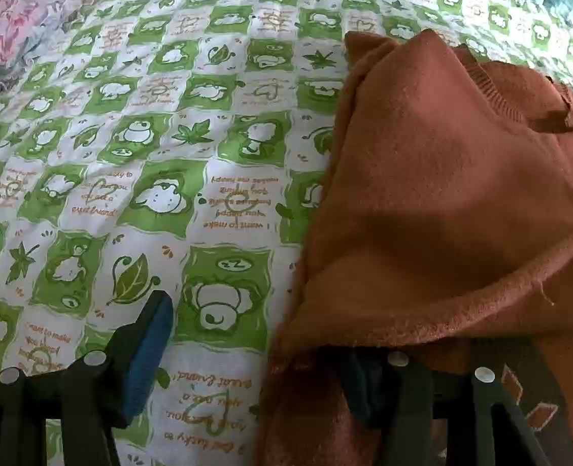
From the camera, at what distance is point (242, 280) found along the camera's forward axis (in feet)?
0.419

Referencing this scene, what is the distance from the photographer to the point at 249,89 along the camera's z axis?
19.6cm

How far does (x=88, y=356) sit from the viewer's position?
0.071 m

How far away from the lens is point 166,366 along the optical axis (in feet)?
0.350

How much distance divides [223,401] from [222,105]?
169mm

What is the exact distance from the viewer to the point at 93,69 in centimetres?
21.3

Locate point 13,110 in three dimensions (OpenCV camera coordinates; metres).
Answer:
(-0.245, -0.110, 0.188)

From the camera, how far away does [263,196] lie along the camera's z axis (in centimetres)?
15.0

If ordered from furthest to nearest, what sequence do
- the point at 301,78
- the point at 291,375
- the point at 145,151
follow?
1. the point at 301,78
2. the point at 145,151
3. the point at 291,375

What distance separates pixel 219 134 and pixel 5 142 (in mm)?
183

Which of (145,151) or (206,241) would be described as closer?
(206,241)

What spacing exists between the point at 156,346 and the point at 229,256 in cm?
5.3

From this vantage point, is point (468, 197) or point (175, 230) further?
point (175, 230)

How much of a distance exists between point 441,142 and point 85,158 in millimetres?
200

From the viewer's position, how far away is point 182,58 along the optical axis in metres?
0.215

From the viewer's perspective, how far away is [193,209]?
14.5 centimetres

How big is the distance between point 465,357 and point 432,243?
0.155 feet

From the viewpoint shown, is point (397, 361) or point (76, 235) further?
point (76, 235)

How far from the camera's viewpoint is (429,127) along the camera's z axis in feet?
0.423

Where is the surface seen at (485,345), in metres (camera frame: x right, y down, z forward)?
(0.082, 0.046, 0.102)

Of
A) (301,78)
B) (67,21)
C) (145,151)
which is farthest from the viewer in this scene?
(67,21)

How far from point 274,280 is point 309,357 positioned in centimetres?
4.0

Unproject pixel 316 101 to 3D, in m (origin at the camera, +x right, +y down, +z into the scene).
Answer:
(0.021, -0.084, 0.190)
